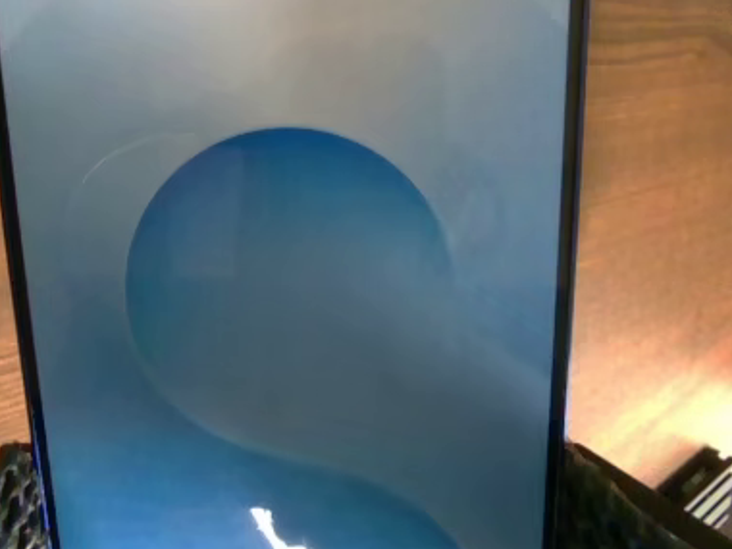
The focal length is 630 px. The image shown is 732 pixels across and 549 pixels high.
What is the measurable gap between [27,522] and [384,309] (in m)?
0.06

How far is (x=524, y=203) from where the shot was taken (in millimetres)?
81

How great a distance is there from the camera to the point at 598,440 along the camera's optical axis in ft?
1.32

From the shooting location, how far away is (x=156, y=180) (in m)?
0.08

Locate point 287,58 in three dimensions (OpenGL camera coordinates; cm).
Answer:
(-1.0, 2.6, -7.5)

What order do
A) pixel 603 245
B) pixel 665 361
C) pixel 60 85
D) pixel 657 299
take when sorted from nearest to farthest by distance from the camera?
pixel 60 85 < pixel 603 245 < pixel 657 299 < pixel 665 361

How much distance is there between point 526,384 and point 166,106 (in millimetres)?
60

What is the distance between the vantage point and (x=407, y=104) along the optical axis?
7.8 centimetres

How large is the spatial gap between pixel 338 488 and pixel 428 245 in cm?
3.7

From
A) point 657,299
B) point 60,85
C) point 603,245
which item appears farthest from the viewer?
point 657,299

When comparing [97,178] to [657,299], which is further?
[657,299]

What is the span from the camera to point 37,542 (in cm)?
8.6

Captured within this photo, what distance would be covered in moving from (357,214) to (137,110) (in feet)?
0.10

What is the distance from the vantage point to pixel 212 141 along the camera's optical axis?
77 millimetres

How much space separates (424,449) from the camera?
8.9 cm

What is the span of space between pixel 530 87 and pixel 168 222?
0.159ft

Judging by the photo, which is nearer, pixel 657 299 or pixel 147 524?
pixel 147 524

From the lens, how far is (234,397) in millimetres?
85

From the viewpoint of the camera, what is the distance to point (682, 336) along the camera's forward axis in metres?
0.45

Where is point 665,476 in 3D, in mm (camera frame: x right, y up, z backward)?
(221, -150, -491)

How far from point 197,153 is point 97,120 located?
13 millimetres

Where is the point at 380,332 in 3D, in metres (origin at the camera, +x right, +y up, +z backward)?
(0.002, -0.008, -0.084)

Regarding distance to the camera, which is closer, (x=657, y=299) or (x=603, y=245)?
(x=603, y=245)
